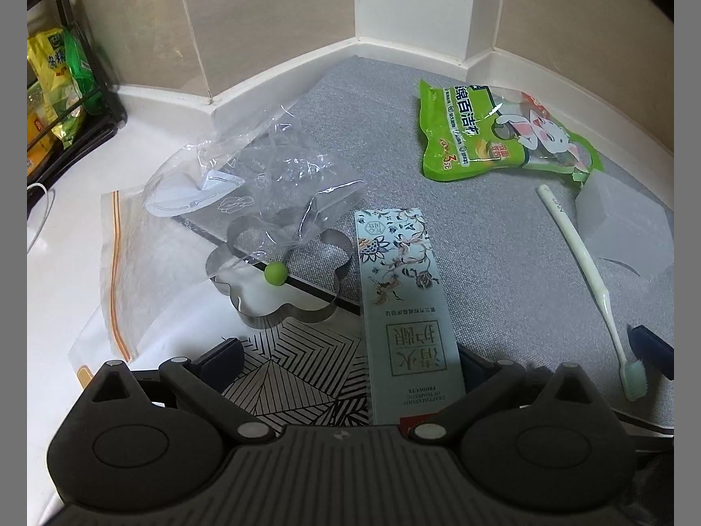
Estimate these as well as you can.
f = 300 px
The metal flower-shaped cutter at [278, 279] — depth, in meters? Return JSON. {"answer_m": 0.168}
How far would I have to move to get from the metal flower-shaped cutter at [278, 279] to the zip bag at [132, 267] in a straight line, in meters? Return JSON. {"answer_m": 0.120}
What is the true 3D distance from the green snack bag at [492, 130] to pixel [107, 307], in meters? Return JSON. {"answer_m": 0.324}
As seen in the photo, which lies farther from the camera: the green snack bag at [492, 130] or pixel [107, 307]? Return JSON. {"answer": "green snack bag at [492, 130]"}
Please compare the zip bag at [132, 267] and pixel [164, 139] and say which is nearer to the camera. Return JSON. {"answer": "zip bag at [132, 267]"}
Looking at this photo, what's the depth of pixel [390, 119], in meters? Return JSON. {"answer_m": 0.239}
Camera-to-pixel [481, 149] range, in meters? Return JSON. {"answer_m": 0.197}
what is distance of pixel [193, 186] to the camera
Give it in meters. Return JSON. {"answer_m": 0.191}
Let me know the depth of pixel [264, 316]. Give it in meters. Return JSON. {"answer_m": 0.159}
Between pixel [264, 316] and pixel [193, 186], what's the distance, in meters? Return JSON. {"answer_m": 0.112}
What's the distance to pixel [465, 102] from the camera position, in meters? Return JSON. {"answer_m": 0.210}
